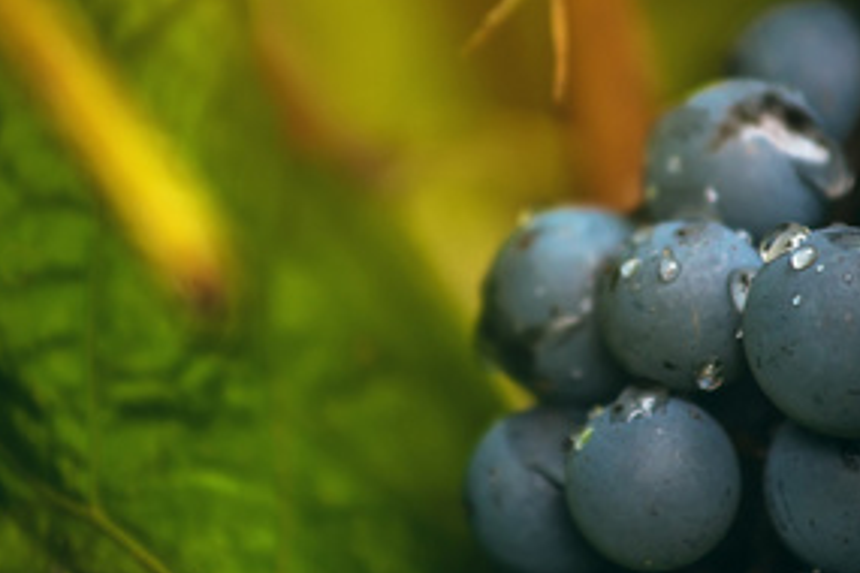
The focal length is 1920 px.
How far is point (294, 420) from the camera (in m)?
0.156
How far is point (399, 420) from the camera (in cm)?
16.5
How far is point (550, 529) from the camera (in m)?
0.135
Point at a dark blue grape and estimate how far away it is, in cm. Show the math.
Location: (743, 158)
Opposite edges: (647, 155), (846, 164)
Apparent span = √((846 − 647)² + (164 − 155)²) = 199 px
Actual span ≈ 1.4 cm
Distance = focal length × actual span / apparent span = 1920 × 1.4 / 199 = 13.5 cm
